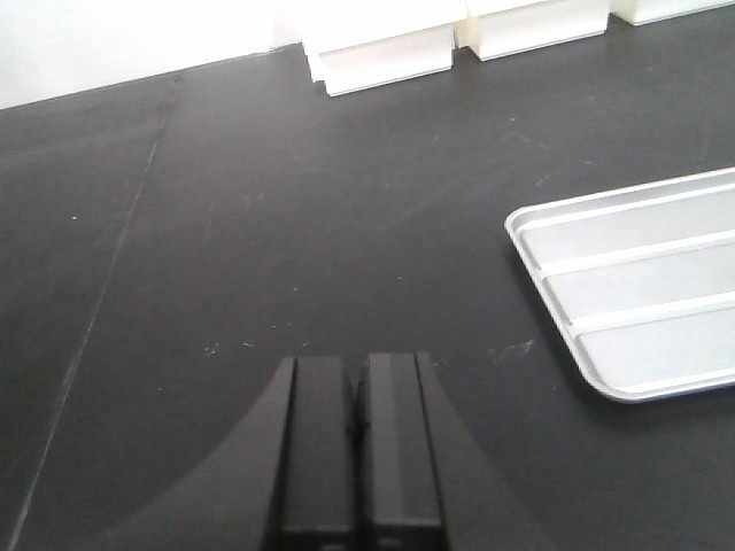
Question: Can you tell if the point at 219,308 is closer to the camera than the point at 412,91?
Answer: yes

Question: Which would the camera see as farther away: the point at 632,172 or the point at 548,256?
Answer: the point at 632,172

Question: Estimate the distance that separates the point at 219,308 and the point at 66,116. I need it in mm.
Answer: around 468 mm

